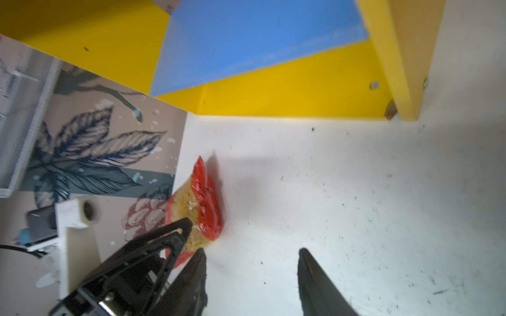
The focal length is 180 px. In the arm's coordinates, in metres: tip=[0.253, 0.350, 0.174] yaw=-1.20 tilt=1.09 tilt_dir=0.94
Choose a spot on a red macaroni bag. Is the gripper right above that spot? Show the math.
Red macaroni bag: pixel (192, 202)
Going straight down, the gripper lands at: (351, 241)
Offset right in the picture ≈ -0.303 m
Offset up in the picture ≈ 0.067 m
Picture right, in the arm's axes = (cos(yaw), sin(yaw)) = (cos(-1.20), sin(-1.20)) = (0.362, -0.932)
Picture up, in the arm's axes = (-sin(yaw), cos(yaw)) = (0.932, 0.362)
Move = offset right × picture right + offset up × picture up = -0.303 × (0.362, -0.932) + 0.067 × (0.932, 0.362) = (-0.047, 0.307) m
Target = tip + move = (0.253, 0.350) + (-0.047, 0.307) = (0.206, 0.657) m
Distance to move = √((-0.047)² + 0.307²) = 0.311 m
Lined up (within 0.02 m)? 0.311 ≥ 0.02, so no
